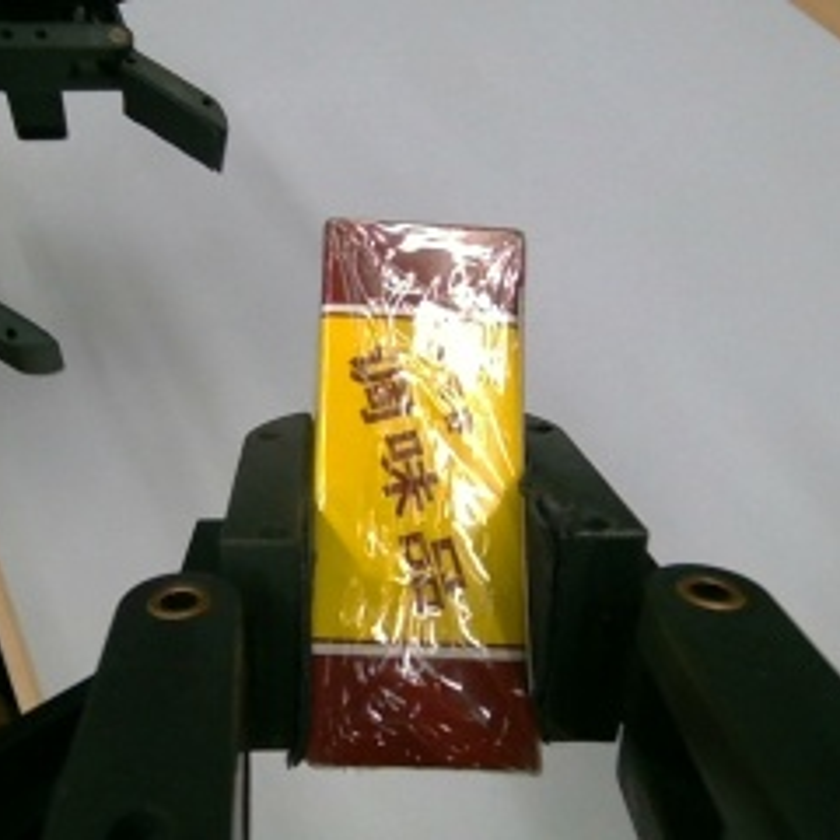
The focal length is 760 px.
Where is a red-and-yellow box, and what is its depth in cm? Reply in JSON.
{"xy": [421, 705], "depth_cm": 8.4}
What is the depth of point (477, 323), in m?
0.097
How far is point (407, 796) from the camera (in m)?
0.276
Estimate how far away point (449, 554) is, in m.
0.089
